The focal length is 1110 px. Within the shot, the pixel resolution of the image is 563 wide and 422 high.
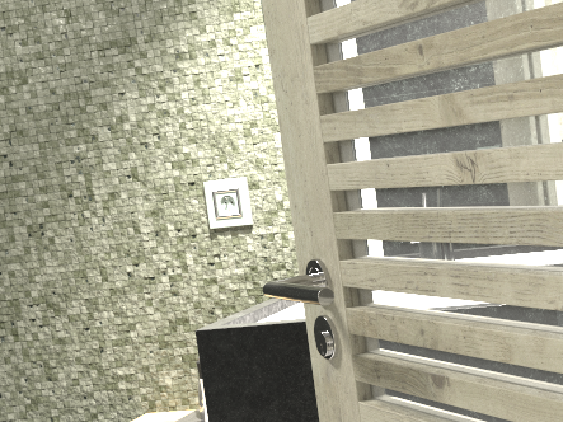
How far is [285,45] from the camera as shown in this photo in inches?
62.6

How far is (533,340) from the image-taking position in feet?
3.71

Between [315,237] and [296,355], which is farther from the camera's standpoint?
[296,355]

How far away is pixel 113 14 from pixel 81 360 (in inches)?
38.3

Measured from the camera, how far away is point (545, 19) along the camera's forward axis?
3.40ft

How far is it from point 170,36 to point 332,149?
169 centimetres

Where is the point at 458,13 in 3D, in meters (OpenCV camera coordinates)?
(0.19, -0.22, 1.21)

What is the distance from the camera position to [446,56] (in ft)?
3.96

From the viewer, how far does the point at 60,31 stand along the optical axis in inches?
128

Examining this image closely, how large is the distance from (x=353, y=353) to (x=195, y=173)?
1.66 meters

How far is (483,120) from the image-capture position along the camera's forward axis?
1159 millimetres

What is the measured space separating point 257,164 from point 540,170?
2023 millimetres

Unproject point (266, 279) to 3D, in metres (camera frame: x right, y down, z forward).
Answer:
(-0.04, 0.18, 3.10)

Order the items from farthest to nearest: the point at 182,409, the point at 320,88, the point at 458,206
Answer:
1. the point at 182,409
2. the point at 320,88
3. the point at 458,206

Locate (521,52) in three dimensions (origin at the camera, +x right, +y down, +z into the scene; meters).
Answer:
(0.24, -0.16, 1.11)

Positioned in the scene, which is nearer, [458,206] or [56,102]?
[458,206]

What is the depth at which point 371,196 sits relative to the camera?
1.46m

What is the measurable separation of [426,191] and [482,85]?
186mm

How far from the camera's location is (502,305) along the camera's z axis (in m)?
1.21

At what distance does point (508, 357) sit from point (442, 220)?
0.18m

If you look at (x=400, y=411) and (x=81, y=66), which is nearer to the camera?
(x=400, y=411)

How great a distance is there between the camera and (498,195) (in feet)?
3.90

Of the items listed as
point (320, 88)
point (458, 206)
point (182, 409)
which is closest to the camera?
point (458, 206)
